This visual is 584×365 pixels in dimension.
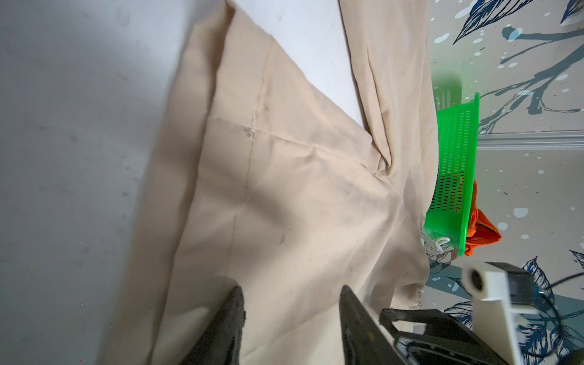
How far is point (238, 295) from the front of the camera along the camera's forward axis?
3.38 inches

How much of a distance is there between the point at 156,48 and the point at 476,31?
63.5 centimetres

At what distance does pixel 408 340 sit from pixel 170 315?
0.23 meters

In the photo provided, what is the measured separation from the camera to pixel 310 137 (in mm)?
121

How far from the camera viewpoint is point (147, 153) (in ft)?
0.22

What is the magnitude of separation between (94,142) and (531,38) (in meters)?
0.72

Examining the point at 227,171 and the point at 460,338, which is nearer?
the point at 227,171

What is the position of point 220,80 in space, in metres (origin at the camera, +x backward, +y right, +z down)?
(-0.081, -0.028, -0.036)

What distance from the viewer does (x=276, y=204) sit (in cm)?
10.7

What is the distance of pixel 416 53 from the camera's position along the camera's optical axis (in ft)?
0.76

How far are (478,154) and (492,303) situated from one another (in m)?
0.74

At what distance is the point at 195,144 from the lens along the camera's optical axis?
0.255ft

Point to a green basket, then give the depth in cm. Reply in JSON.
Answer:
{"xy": [455, 142], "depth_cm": 50.2}

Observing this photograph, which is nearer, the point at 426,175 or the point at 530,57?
the point at 426,175

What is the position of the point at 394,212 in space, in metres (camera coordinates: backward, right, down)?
(-0.239, 0.121, 0.037)

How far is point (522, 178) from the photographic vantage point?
25.74 inches

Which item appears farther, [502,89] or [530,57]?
[502,89]

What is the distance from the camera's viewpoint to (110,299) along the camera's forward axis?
0.06 meters
